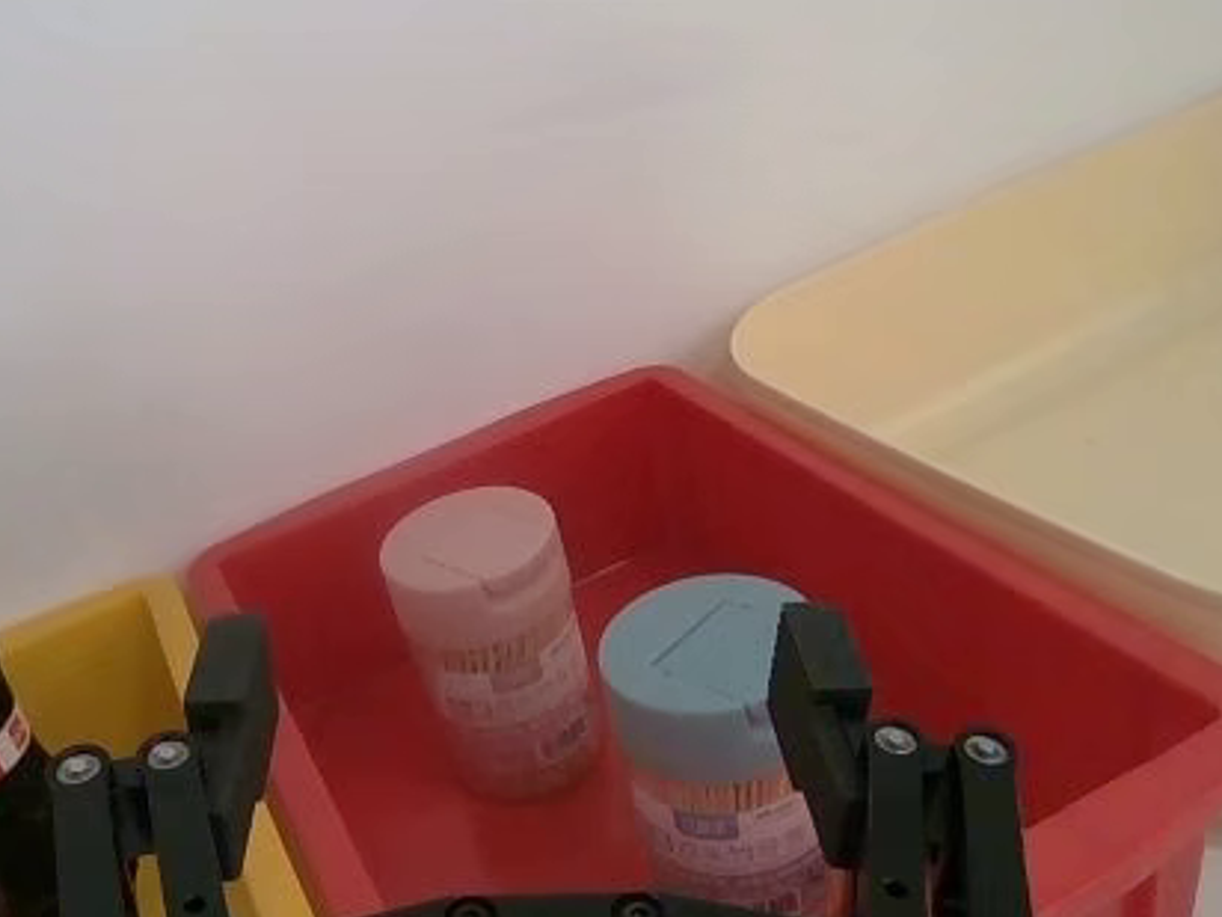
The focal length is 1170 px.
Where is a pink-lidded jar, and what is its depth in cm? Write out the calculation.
Location: (487, 639)
Edge pixels: (456, 495), (531, 797)
Span in pixels = √((531 - 456)² + (797 - 495)²) = 311 px
Actual span ≈ 9.1 cm
Depth = focal length × actual span / span in pixels = 1170 × 9.1 / 311 = 34.2 cm
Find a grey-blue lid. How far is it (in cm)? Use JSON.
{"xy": [707, 758], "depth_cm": 24.5}
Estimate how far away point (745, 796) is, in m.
0.249
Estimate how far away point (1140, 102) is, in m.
0.478
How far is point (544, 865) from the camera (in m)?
0.328
